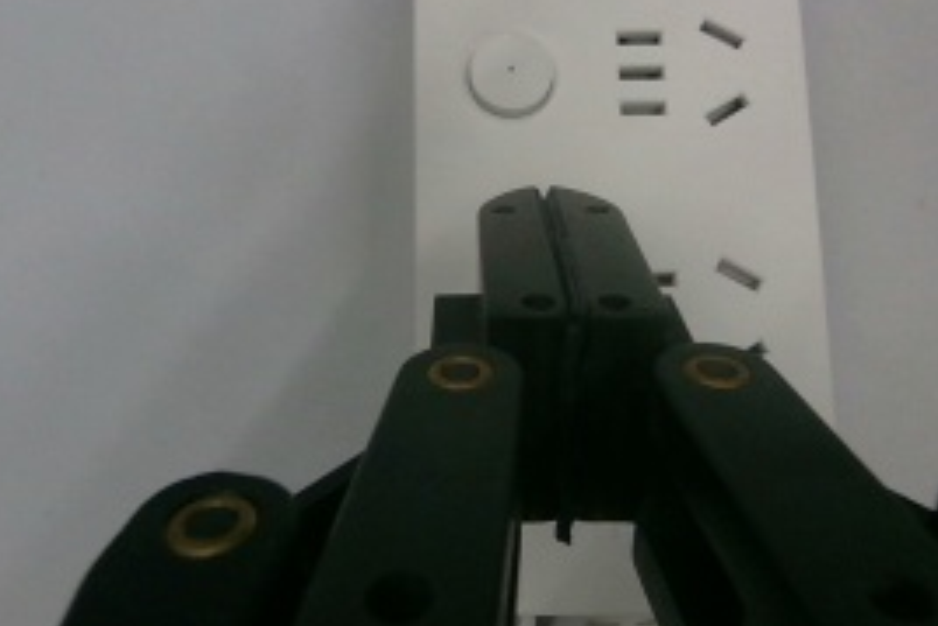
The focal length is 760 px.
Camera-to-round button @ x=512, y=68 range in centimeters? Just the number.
13.1
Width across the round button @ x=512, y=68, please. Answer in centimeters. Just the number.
1.4
